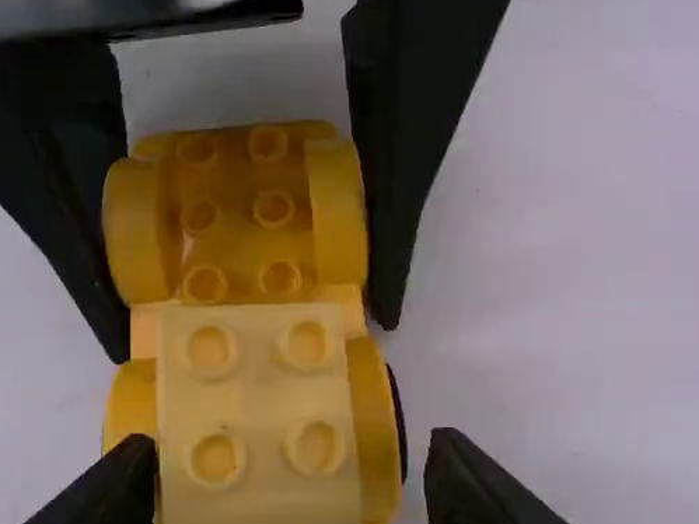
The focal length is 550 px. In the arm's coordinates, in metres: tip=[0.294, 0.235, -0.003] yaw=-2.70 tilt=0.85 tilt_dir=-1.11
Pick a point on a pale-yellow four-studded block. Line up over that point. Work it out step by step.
Pale-yellow four-studded block: pixel (255, 521)
Spot straight below the gripper: (295, 461)
Gap right in the image ≈ -0.007 m
Gap up in the image ≈ -0.009 m
Image right, in the arm's axes = (cos(yaw), sin(yaw)) = (cos(-2.70), sin(-2.70)) = (-0.904, -0.427)
Image up, in the arm's axes = (-sin(yaw), cos(yaw)) = (0.427, -0.904)
Move = gap right · image right + gap up · image up = -0.007 · (-0.904, -0.427) + (-0.009) · (0.427, -0.904) = (0.002, 0.011) m
Target = tip + move = (0.294, 0.235) + (0.002, 0.011) = (0.296, 0.246) m
Distance to move = √(0.002² + 0.011²) = 0.011 m
Already lined up (within 0.02 m)? 0.011 < 0.02, so yes
